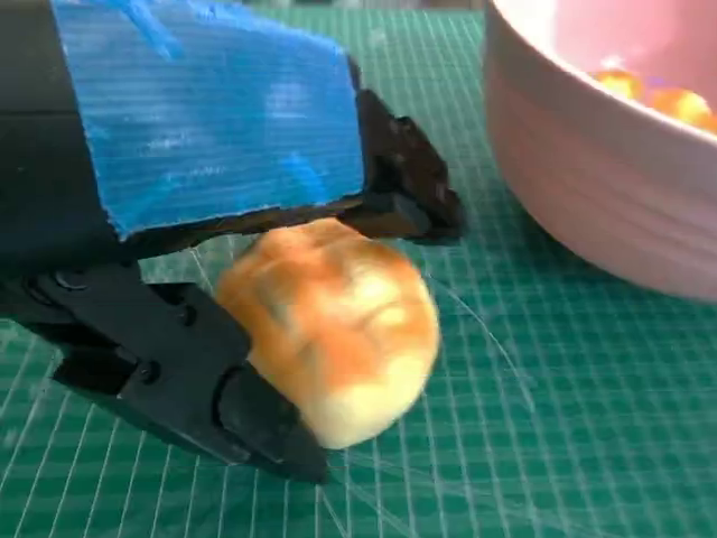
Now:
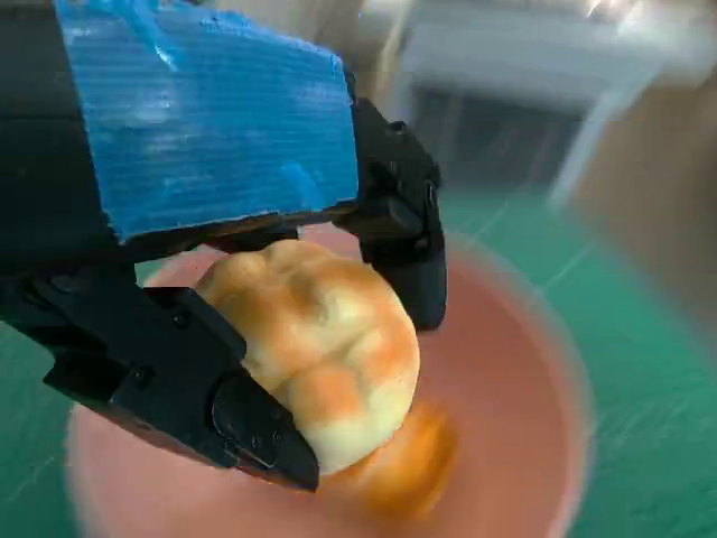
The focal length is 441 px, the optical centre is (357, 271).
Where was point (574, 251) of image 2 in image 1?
out of view
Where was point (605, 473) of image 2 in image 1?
out of view
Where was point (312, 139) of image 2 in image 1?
moved
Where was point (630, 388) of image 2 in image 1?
out of view
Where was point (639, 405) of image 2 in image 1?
out of view
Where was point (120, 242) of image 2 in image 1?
on the gripper
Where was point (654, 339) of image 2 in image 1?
out of view
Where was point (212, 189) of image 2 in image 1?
on the gripper
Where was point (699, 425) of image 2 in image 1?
out of view
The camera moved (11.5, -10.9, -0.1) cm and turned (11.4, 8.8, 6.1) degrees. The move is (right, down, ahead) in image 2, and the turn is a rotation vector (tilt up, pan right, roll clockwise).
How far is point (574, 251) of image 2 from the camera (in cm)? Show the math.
Match in image 1: out of view, so can't triangulate
Depth ≈ 44.7 cm
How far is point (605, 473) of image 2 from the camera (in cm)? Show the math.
Match in image 1: out of view, so can't triangulate
Depth ≈ 26.3 cm
